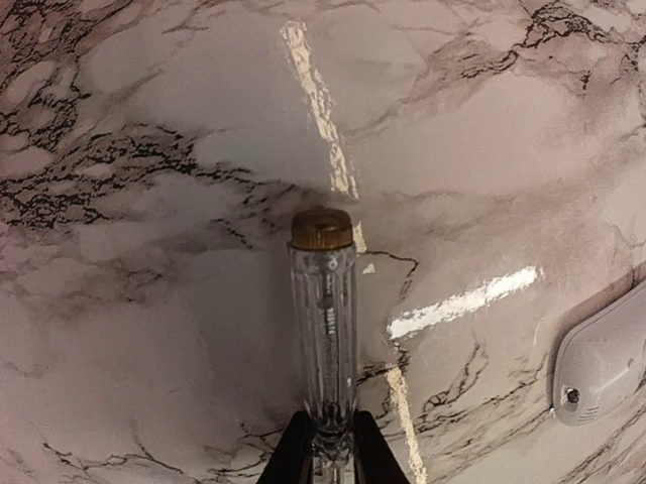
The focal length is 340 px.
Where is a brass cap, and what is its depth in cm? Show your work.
Location: (319, 229)
Edge pixels: (292, 229), (351, 229)
Apparent span = 351 - 292 = 59 px
Real span ≈ 1.3 cm
Distance = focal length * real span / apparent span = 340 * 1.3 / 59 = 7.5 cm
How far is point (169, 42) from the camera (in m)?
0.067
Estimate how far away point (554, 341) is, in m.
0.098
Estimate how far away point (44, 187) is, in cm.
7.1
